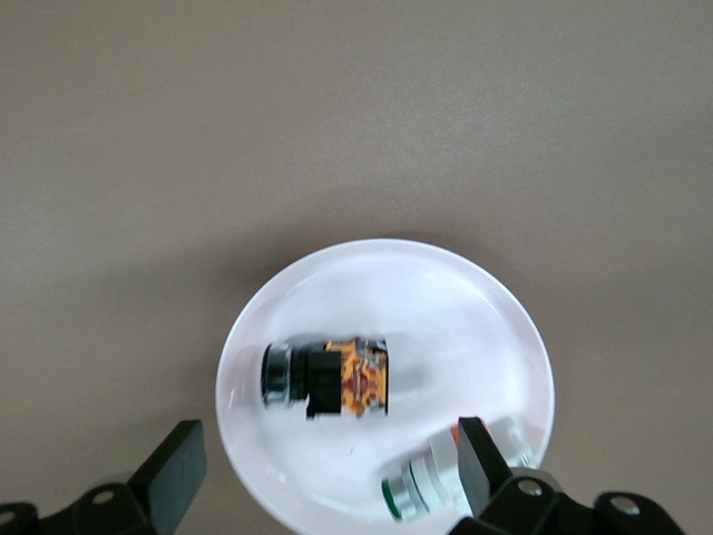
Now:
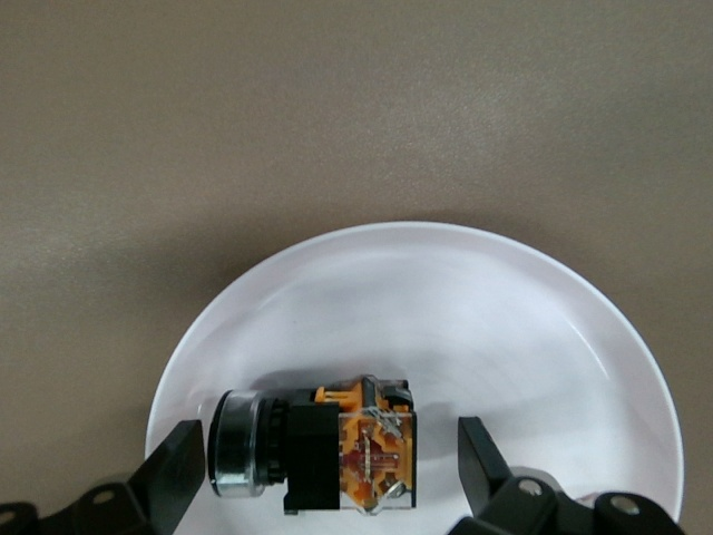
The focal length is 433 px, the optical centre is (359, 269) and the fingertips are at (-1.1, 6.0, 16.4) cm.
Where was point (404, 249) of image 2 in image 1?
[384, 255]
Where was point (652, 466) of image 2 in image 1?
[540, 399]
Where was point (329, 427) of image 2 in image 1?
[335, 365]
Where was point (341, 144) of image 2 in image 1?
[345, 187]
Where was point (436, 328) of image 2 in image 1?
[404, 305]
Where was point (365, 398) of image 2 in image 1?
[358, 348]
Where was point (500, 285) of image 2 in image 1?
[445, 280]
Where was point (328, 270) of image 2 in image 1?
[334, 268]
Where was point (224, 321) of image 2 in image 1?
[267, 300]
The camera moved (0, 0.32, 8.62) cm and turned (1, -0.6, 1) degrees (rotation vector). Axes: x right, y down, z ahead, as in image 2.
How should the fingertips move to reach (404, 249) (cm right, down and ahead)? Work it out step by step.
Same point in image 1: (384, 255)
Lens distortion: small
With the camera's turn undone = (384, 255) rotated by (-1, 0.6, -1) degrees = (388, 262)
Shift in x = 388 - 404 = -16 px
Pixels from centre = 388 - 359 = 29 px
Depth = (focal length · move right - pixels from centre · move ahead) / shift = (433 · 0 - 29 · 8.62) / (-16) = (0 - 249.98) / (-16) = -249.98 / (-16) = 15.6 cm
Right of the camera = (x - centre x) · depth / focal length = (404 - 359) · 15.6 / 433 = 1.6 cm
Down from the camera = (y - centre y) · depth / focal length = (249 - 269) · 15.6 / 433 = -0.7 cm
Offset = (right, down, depth) - fingertips = (1.6, -0.7, 15.6) - (-1.1, 6.0, 16.4) = (2.7, -6.7, -0.8) cm
Would closing now pinch that exact spot? no
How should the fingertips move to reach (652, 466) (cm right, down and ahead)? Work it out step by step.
Same point in image 1: (540, 399)
Lens distortion: small
With the camera's turn undone = (540, 399) rotated by (-1, 0.6, -1) degrees = (549, 405)
Shift in x = 549 - 652 = -103 px
Pixels from centre = 549 - 359 = 190 px
Depth = (focal length · move right - pixels from centre · move ahead) / shift = (433 · 0 - 190 · 8.62) / (-103) = (0 - 1637.8) / (-103) = -1637.8 / (-103) = 15.9 cm
Right of the camera ≈ 10.9 cm
Down from the camera ≈ 7.3 cm
Offset = (right, down, depth) - fingertips = (10.9, 7.3, 15.9) - (-1.1, 6.0, 16.4) = (12.0, 1.3, -0.5) cm
Would closing now pinch that exact spot? no
